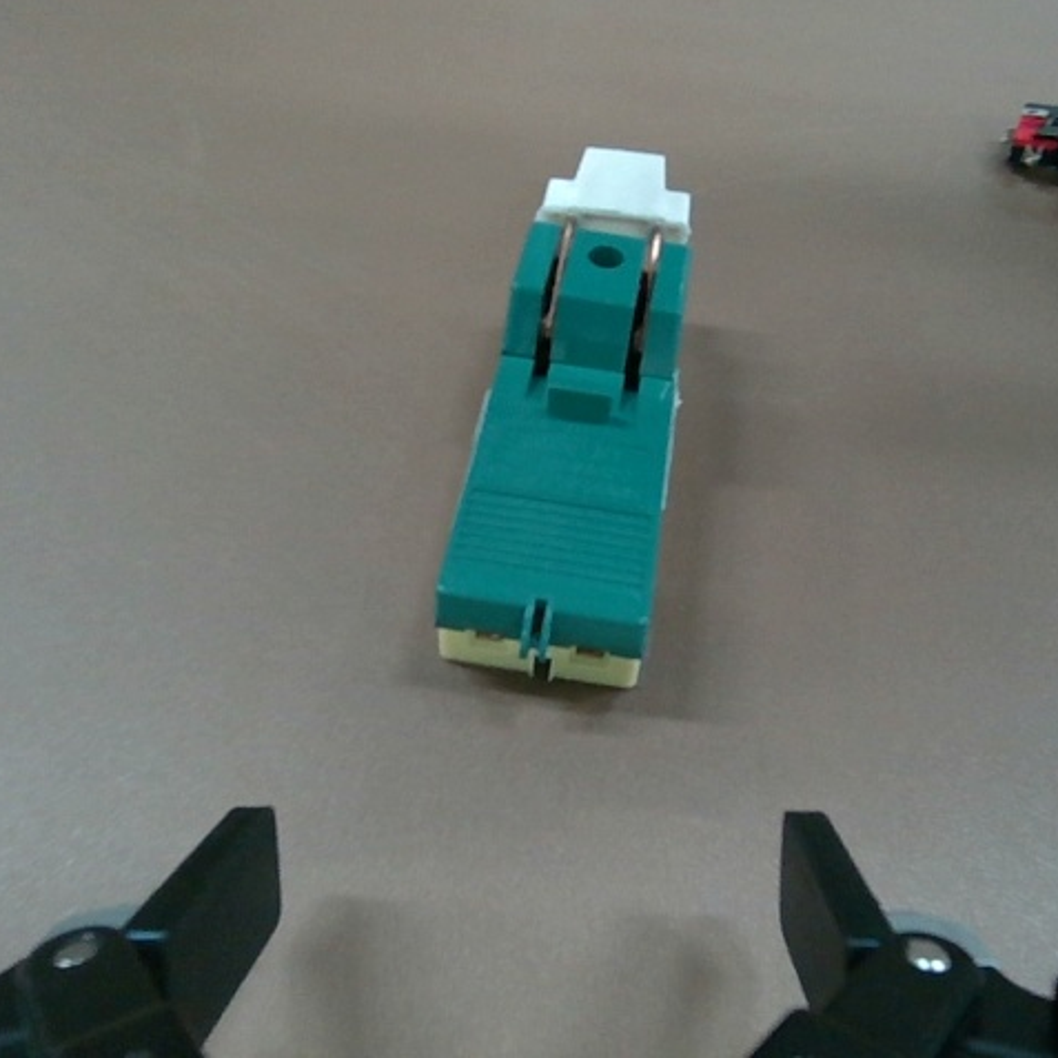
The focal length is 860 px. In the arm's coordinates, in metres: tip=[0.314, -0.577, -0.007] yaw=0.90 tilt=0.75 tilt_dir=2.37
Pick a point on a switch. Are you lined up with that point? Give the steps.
Switch: at (573, 471)
Going straight down, the gripper lands at: (529, 864)
Error right in the picture: about 0.007 m
Error up in the picture: about 0.075 m
Picture right, in the arm's axes = (cos(yaw), sin(yaw)) = (cos(0.90), sin(0.90)) = (0.622, 0.783)
Picture up, in the arm's axes = (-sin(yaw), cos(yaw)) = (-0.783, 0.622)
Move = error right * picture right + error up * picture up = 0.007 * (0.622, 0.783) + 0.075 * (-0.783, 0.622) = (-0.054, 0.052) m
Goal = tip + move = (0.314, -0.577) + (-0.054, 0.052) = (0.260, -0.525) m
Distance to move = sqrt((-0.054)^2 + 0.052^2) = 0.075 m
Lined up (within 0.02 m)? 0.075 >= 0.02, so no
